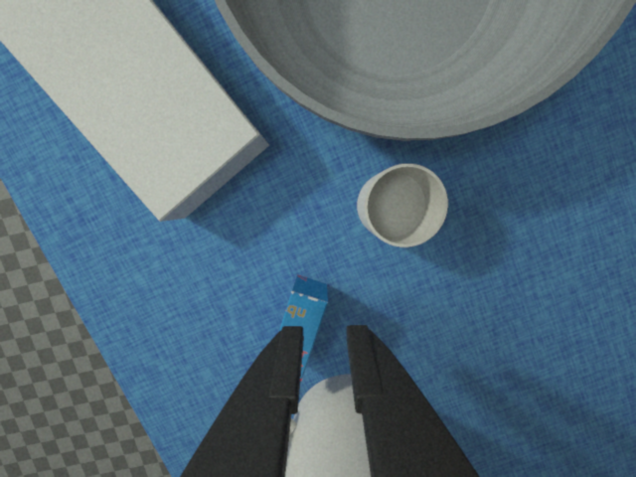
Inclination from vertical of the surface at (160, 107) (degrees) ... 90
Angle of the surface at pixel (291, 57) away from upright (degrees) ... 51
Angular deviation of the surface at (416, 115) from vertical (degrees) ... 48
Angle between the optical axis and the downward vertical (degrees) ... 8
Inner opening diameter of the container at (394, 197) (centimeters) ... 3.7
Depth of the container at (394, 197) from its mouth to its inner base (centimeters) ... 2.5
